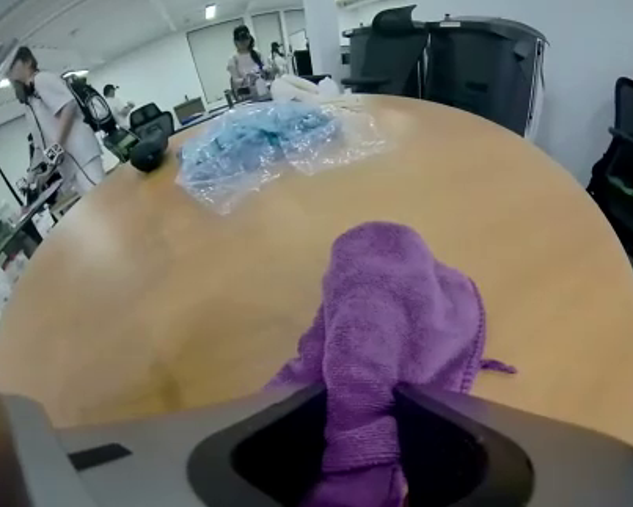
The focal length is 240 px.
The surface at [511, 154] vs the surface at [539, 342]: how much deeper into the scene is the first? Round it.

How much farther the surface at [511, 154] is than the surface at [539, 342] from the camera: 15cm.

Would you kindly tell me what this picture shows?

A gripper holds a purple cloth over a light wood-coloured table with a clear plastic bag of light blue material on it, while people and office chairs are visible in the room behind.

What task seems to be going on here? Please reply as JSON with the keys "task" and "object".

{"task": "handling a cloth over a table, possibly to wipe or fold it", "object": "purple cloth"}

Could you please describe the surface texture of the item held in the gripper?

It has a soft, fuzzy texture, like terry or microfibre fabric.

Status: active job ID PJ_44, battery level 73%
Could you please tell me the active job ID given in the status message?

The active job ID is PJ_44.

